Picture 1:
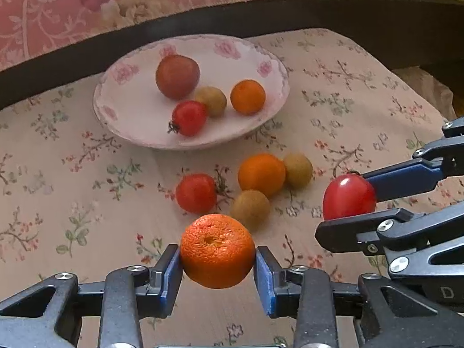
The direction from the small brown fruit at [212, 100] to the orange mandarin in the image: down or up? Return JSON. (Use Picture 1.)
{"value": "down"}
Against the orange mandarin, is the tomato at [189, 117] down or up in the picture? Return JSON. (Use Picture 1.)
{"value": "up"}
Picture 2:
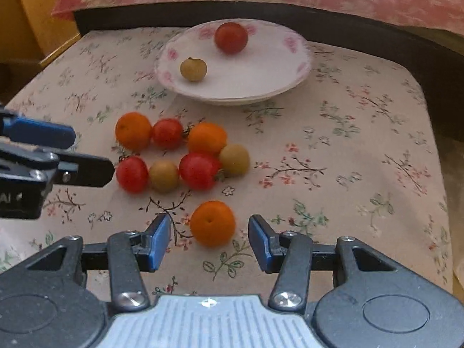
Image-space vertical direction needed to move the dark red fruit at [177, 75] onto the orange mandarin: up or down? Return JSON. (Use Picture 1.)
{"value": "down"}
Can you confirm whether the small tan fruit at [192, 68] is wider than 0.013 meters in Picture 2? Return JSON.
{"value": true}
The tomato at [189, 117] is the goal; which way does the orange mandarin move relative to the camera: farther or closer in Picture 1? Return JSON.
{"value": "farther"}
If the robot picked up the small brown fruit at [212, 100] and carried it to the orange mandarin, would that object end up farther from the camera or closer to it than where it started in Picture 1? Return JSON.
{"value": "closer"}
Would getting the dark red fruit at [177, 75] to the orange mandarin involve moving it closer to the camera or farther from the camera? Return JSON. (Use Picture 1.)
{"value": "closer"}
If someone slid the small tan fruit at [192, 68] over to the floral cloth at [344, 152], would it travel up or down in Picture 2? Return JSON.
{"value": "down"}
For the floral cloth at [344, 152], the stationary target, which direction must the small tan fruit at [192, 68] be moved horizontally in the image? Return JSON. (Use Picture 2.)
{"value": "right"}
